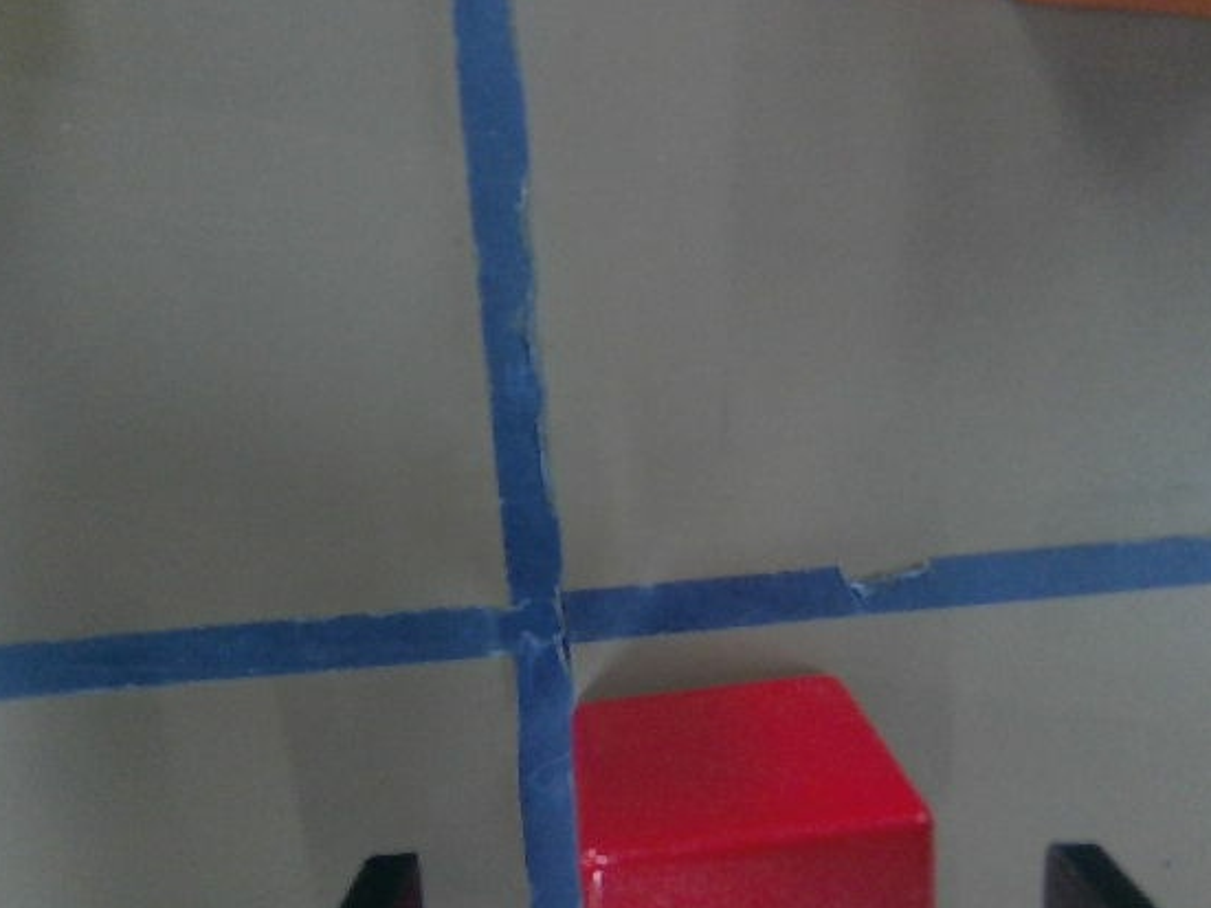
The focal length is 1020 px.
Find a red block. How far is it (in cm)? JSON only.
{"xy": [759, 834], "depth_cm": 14.2}
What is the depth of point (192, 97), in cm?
15.5
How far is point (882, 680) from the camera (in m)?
0.189
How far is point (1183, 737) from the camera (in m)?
0.197
